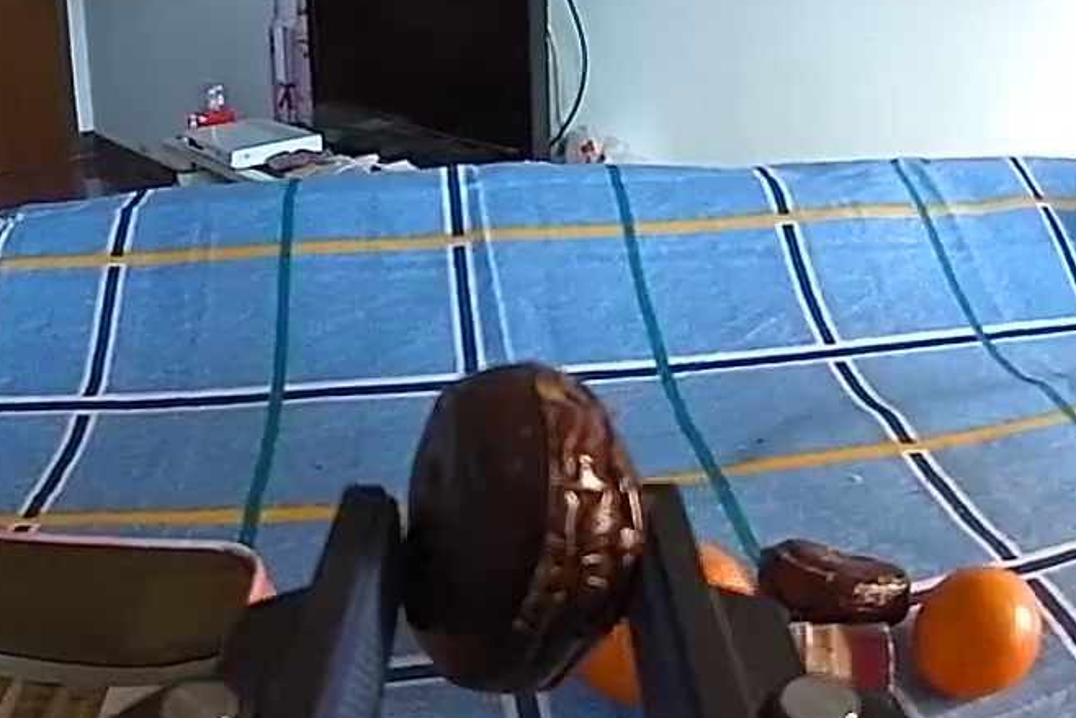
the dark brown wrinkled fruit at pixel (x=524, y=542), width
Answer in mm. 26 millimetres
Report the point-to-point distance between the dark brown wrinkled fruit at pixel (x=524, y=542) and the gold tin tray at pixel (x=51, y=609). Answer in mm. 184 millimetres
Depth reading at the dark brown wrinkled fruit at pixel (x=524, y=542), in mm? 99 millimetres
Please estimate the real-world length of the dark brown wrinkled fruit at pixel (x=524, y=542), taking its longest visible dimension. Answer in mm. 37 millimetres
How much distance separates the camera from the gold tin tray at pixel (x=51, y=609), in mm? 226 millimetres
